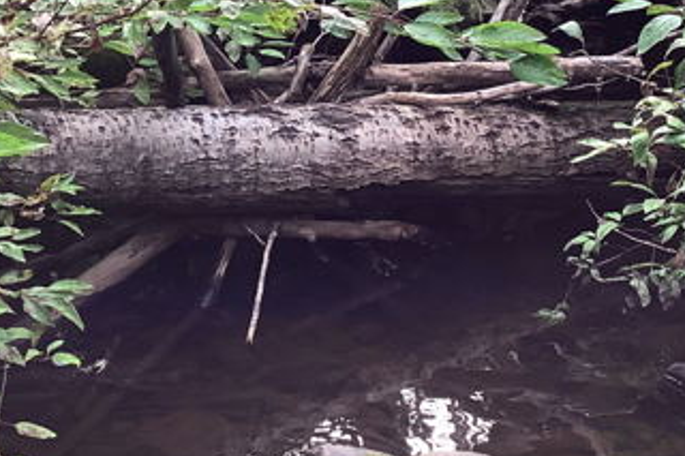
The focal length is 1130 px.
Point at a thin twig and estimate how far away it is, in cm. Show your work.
Position in the image: (262, 281)
Endpoints: (249, 345), (275, 221)
Apparent size = √((275 − 249)² + (345 − 221)²) = 127 px
Physical size ≈ 27.3 cm
Depth = focal length × physical size ÷ apparent size = 1130 × 27.3 ÷ 127 = 242.9 cm
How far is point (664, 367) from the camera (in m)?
2.50
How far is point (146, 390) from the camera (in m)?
2.44
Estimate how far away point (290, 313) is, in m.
2.70
